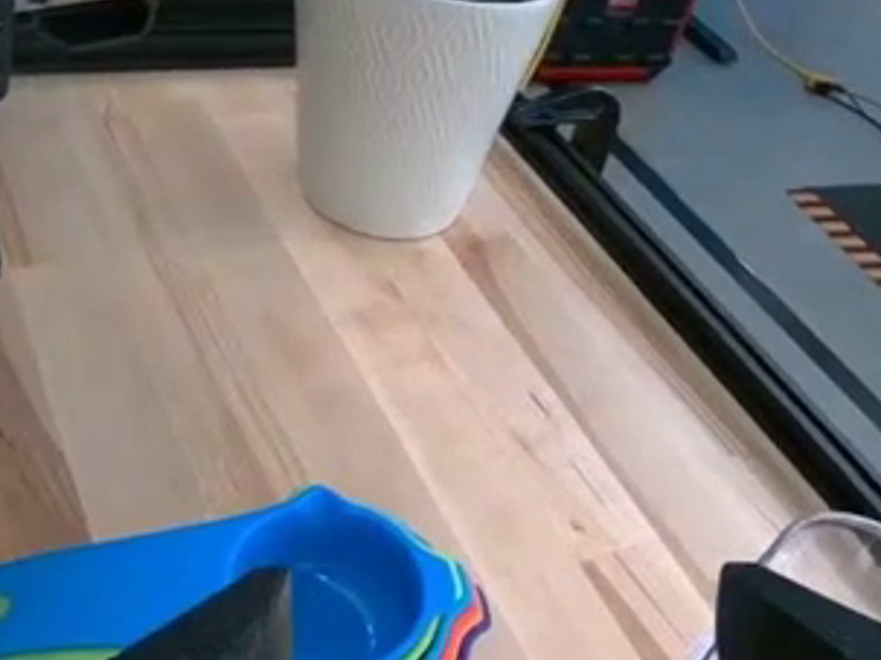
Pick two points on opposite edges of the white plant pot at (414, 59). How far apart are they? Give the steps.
True span ~ 11.0 cm
Edges: (298, 77), (521, 77)
Span in pixels = 521 - 298 = 223 px
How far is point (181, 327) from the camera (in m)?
0.433
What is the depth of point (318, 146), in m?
0.485
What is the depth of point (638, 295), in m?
0.531
